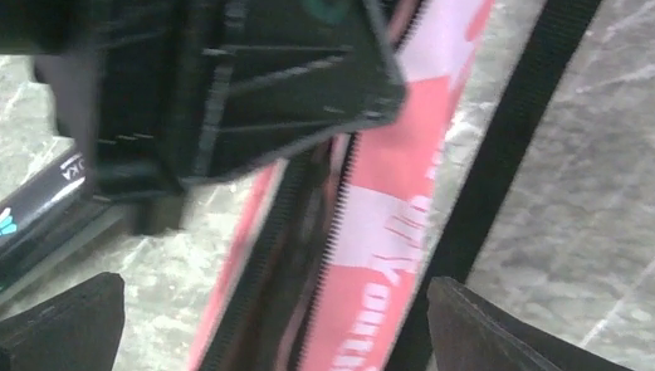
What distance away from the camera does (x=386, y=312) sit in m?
0.205

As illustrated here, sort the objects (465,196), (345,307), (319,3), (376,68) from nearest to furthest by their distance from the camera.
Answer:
(319,3)
(376,68)
(345,307)
(465,196)

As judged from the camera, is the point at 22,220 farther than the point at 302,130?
Yes

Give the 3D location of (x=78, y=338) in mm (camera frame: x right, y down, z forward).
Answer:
(-54, 33, 113)

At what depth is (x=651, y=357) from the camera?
31.8 cm

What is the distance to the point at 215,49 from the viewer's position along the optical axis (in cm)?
9.6

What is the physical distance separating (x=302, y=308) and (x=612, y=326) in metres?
0.241

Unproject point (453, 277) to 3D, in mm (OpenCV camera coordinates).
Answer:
(81, 60, 355)

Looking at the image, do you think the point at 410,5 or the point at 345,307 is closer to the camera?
the point at 410,5

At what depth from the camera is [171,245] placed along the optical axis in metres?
0.415

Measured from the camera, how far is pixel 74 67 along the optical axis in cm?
8.7

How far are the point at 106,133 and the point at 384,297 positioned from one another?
5.48 inches

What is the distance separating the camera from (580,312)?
33.2 centimetres

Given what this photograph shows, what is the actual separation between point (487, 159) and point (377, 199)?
20.1cm

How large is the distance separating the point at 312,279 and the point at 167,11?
0.345 feet

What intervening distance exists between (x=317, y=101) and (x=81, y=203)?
296mm

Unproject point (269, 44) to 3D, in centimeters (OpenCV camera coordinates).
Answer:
(-1.3, -3.1, 12.2)

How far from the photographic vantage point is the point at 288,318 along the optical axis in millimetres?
167

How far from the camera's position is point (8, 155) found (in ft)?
1.565

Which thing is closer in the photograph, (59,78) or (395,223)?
(59,78)

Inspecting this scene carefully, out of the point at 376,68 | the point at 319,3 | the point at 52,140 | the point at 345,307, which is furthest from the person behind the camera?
the point at 52,140

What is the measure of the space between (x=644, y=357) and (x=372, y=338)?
8.10 inches

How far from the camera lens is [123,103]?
0.268 feet
